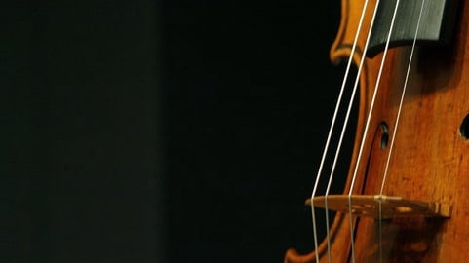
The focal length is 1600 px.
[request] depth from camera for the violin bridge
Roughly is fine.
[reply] 54 cm.
